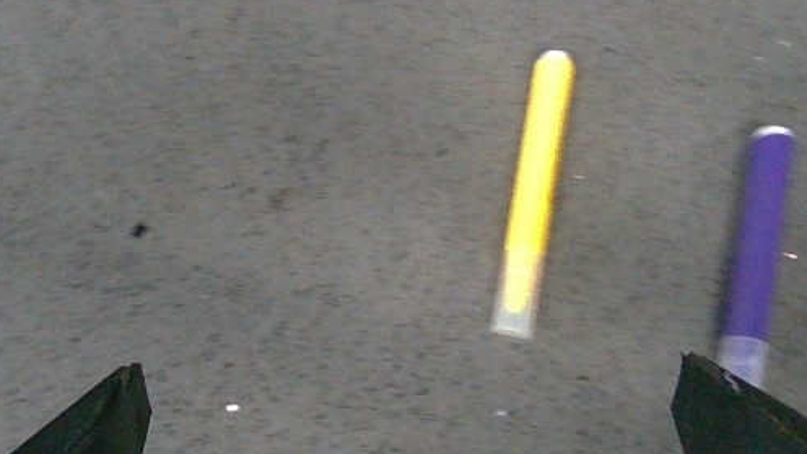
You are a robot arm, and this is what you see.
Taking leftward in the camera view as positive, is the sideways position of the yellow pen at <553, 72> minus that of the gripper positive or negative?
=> Negative
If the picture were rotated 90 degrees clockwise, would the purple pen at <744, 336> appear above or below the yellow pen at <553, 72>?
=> Below
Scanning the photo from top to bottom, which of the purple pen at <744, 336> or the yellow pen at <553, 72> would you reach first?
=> The yellow pen
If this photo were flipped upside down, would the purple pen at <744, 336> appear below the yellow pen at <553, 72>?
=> No
